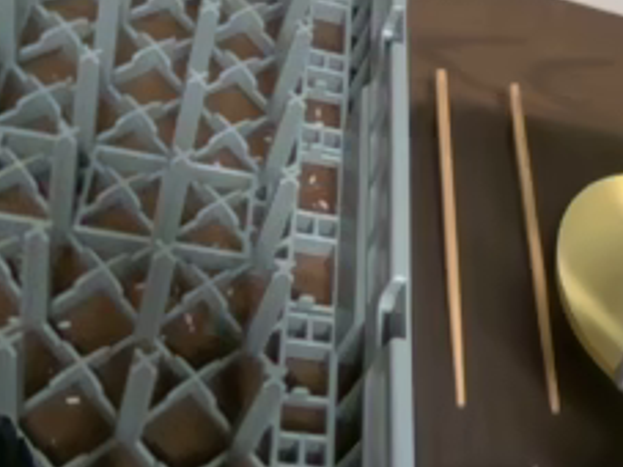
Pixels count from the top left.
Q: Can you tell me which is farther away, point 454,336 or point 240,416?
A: Point 454,336.
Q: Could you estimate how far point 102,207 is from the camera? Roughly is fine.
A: 50 centimetres.
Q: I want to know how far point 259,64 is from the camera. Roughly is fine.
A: 58 centimetres.
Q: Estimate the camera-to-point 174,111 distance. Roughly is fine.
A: 55 centimetres.
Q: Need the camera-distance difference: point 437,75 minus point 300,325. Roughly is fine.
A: 14 centimetres.
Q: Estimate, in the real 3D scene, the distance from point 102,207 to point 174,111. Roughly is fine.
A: 8 centimetres.
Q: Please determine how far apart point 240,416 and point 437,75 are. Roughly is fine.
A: 30 centimetres.
